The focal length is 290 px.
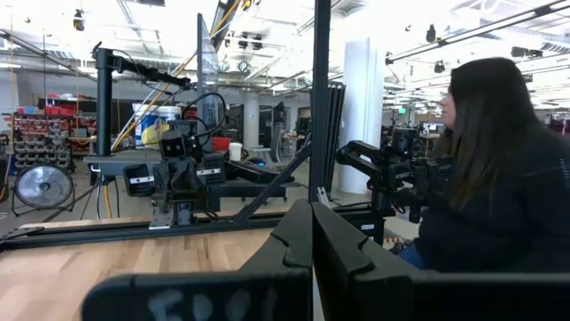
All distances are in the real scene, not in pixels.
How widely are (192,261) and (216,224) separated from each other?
0.129 meters

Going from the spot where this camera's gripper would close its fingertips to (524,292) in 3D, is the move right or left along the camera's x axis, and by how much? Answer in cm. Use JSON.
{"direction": "right", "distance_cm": 2.0}

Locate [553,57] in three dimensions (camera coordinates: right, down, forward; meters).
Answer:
(3.418, -1.357, 3.674)

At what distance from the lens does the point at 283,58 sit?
390.0 cm

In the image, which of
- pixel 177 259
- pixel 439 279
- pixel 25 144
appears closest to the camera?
pixel 439 279

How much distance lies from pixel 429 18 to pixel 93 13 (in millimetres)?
3919

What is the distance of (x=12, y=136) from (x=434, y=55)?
16.768 feet

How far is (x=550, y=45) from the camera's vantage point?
139.95 inches

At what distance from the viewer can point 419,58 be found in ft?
12.959

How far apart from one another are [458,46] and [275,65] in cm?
242.1

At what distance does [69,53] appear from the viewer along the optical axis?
357.2cm

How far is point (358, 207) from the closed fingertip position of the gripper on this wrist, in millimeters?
808

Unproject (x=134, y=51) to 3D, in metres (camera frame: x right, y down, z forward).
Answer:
(-2.010, -1.464, 3.746)

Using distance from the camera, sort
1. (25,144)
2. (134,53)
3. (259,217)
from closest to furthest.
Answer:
(259,217), (25,144), (134,53)

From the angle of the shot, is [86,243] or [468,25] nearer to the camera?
[86,243]

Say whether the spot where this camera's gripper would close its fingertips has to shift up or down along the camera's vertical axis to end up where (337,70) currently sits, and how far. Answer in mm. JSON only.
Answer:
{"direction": "up", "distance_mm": 1104}

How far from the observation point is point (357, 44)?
3.170 metres

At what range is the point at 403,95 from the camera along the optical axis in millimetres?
4229

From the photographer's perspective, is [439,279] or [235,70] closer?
[439,279]

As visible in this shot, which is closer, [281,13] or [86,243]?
[86,243]

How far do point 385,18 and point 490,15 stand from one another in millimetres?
1171

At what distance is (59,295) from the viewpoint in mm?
362

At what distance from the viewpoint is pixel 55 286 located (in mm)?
379

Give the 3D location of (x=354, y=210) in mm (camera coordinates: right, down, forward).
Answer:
(204, 144, 873)

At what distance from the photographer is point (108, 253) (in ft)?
1.513

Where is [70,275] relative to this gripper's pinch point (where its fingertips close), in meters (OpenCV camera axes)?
(-0.315, 0.139, 0.291)

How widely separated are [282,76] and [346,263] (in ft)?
13.616
